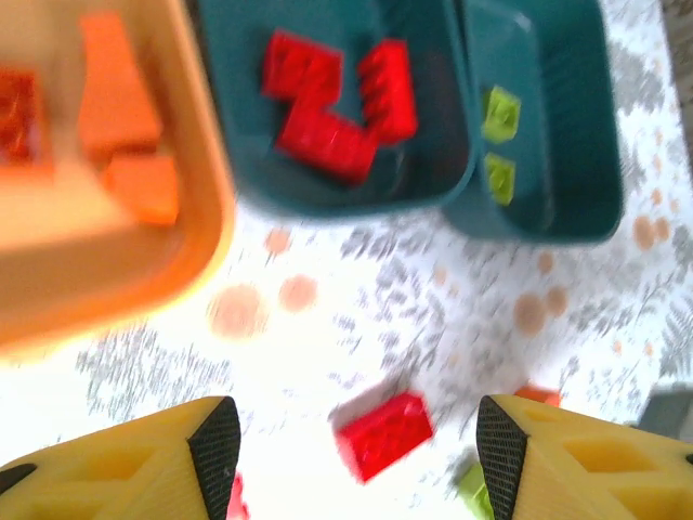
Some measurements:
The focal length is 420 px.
Query: Reading the photo left to right like a line of English text, do you come to the orange lego seen at (x=143, y=181) after or before the photo's centre?
Result: before
Query: Would you disagree or agree that, from the camera's view, the orange lego seen at (x=143, y=181) is not on the gripper's right?
Result: agree
